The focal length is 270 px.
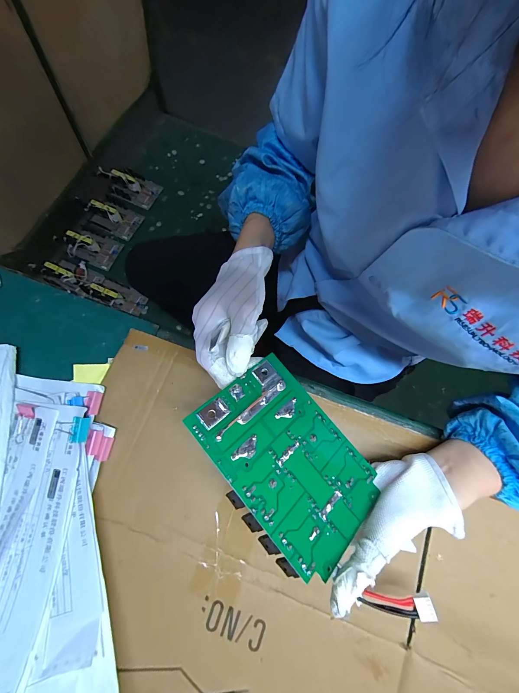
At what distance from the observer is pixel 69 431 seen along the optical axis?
0.964ft

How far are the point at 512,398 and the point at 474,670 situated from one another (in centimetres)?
26.2

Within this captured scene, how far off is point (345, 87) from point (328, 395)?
11.09 inches

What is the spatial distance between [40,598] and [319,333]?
1.400ft

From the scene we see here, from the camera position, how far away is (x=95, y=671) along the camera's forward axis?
0.780 feet

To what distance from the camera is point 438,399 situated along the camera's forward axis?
1.042 meters

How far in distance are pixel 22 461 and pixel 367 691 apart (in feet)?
1.345

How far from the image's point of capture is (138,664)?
0.260 m

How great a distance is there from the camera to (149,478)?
0.305m

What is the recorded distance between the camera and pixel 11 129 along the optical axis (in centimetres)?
76.4

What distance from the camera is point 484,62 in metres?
0.140

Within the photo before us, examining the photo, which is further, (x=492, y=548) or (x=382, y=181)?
(x=492, y=548)

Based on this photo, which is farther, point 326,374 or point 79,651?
point 326,374

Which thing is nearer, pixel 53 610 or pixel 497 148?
pixel 497 148

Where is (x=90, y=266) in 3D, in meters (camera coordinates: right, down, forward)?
(-0.574, -0.273, 0.931)

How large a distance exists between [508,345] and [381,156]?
173mm

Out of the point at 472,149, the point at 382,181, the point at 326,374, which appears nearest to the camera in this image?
the point at 472,149

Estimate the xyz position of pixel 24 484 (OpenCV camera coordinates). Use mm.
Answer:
(-249, 146, 291)

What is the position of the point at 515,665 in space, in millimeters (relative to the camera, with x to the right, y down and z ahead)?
(245, 305, 262)

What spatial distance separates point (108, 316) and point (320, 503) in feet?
1.085

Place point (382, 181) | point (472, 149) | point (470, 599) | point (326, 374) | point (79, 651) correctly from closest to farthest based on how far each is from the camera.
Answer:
1. point (472, 149)
2. point (382, 181)
3. point (79, 651)
4. point (470, 599)
5. point (326, 374)

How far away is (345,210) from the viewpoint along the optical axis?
0.812 ft

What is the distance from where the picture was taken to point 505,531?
293mm
